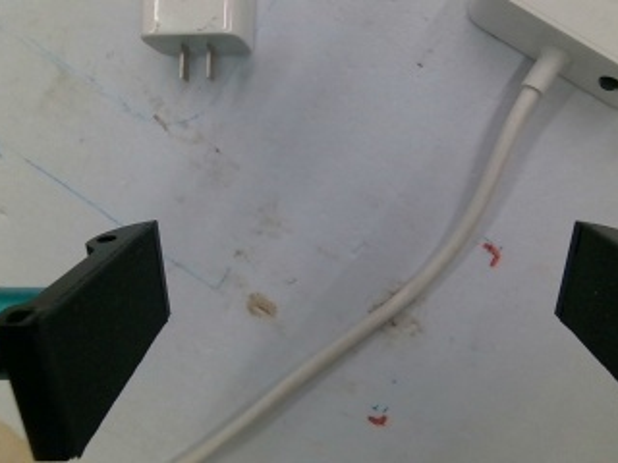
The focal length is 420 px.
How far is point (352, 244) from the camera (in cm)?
19.7
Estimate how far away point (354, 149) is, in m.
0.196
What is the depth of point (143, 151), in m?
0.208
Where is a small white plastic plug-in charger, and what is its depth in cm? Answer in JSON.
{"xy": [190, 26], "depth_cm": 17.6}
